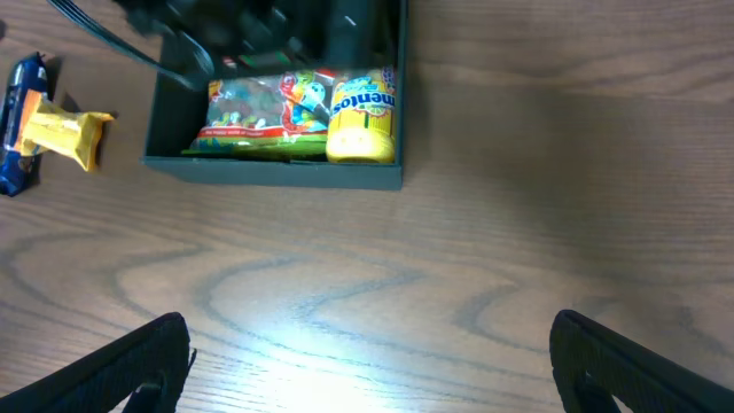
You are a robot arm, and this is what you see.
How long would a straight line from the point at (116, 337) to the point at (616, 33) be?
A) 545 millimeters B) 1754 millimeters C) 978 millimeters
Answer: A) 545 millimeters
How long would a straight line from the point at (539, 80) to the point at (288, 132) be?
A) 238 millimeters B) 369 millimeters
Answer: A) 238 millimeters
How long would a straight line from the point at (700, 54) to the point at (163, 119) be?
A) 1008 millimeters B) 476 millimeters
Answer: B) 476 millimeters
